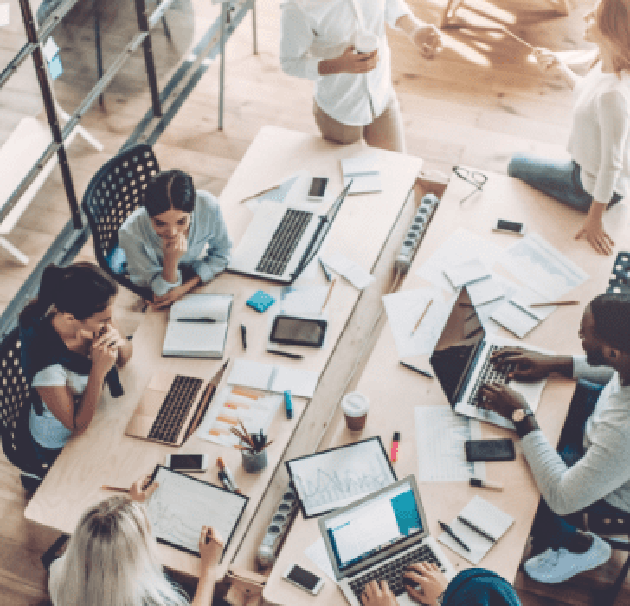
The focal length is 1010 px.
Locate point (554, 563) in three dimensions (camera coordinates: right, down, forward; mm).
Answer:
(833, 904, 3505)

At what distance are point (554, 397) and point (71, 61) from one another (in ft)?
8.91

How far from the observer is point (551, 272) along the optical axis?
363 centimetres

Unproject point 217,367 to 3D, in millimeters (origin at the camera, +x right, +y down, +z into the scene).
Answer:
(-324, 215, 3364)

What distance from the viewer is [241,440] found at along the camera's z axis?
3.18 meters

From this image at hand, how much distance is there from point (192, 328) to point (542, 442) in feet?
4.02

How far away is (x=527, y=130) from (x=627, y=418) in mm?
2714

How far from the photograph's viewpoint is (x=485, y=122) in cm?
529

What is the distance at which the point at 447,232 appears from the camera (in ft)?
12.4

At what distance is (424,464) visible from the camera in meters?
3.13

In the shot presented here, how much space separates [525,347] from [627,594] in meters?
0.98

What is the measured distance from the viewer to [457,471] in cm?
311

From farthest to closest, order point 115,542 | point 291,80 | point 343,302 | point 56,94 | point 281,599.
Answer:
1. point 291,80
2. point 56,94
3. point 343,302
4. point 281,599
5. point 115,542

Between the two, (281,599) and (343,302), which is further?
(343,302)

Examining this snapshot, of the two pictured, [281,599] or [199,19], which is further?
[199,19]

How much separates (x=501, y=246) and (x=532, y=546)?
1086mm

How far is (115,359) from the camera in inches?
126

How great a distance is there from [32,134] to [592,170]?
2.52 metres

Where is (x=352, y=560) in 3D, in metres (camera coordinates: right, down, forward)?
(0.11, 0.74, 2.93)

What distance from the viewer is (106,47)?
4.87 meters

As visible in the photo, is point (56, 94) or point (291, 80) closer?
point (56, 94)

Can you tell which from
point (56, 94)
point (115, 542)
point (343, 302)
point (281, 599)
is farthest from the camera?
point (56, 94)

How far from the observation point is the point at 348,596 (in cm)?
287
